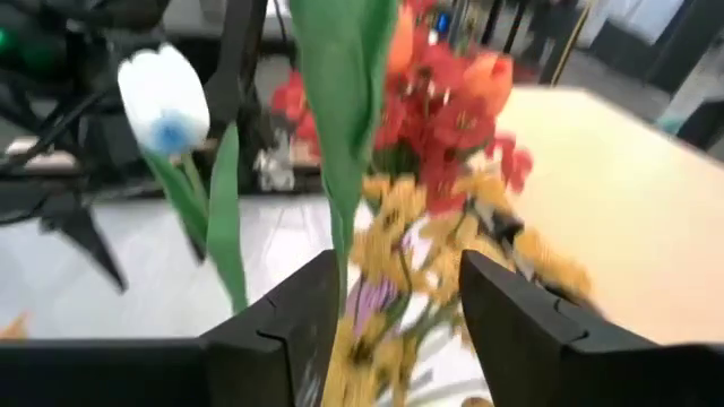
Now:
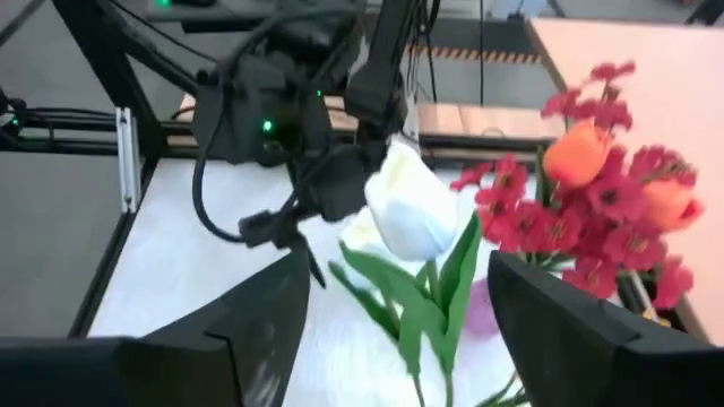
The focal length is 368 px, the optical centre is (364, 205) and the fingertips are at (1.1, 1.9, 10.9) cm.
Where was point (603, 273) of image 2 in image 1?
[448, 178]
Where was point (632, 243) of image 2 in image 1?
[462, 124]
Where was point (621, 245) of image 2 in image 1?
[452, 129]
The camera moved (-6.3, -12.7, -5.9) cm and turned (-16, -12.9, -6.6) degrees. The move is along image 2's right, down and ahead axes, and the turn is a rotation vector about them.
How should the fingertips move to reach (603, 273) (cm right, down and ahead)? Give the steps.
Same point in image 1: (448, 178)
Lens distortion: small
With the camera's turn undone = (448, 178) rotated by (16, 12.9, 6.6) degrees = (560, 79)
Disparity in y = 79 - 273 = -194 px
Pixels from centre = 79 - 205 = -126 px
Depth = (focal length × move down - pixels from centre × move ahead) / disparity = (368 × (-12.7) - (-126) × (-5.9)) / (-194) = (-4673.6 - 743.4) / (-194) = -5417 / (-194) = 27.9 cm
Right of the camera ≈ 18.3 cm
Down from the camera ≈ 5.1 cm
Offset = (right, down, depth) - fingertips = (18.3, 5.1, 27.9) - (1.1, 1.9, 10.9) = (17.2, 3.2, 17.0) cm
If I closed now, would that point be between the fingertips? no
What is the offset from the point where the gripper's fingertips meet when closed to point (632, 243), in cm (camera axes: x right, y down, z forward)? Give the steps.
Same point in image 1: (462, 124)
Lens distortion: small
With the camera's turn undone = (462, 124) rotated by (16, 12.9, 6.6) degrees = (594, 11)
Disparity in y = 11 - 243 = -232 px
Pixels from centre = 11 - 205 = -194 px
Depth = (focal length × move down - pixels from centre × move ahead) / disparity = (368 × (-12.7) - (-194) × (-5.9)) / (-232) = (-4673.6 - 1144.6) / (-232) = -5818.2 / (-232) = 25.1 cm
Right of the camera ≈ 18.5 cm
Down from the camera ≈ 2.6 cm
Offset = (right, down, depth) - fingertips = (18.5, 2.6, 25.1) - (1.1, 1.9, 10.9) = (17.4, 0.7, 14.2) cm
If I closed now, would that point be between the fingertips? no
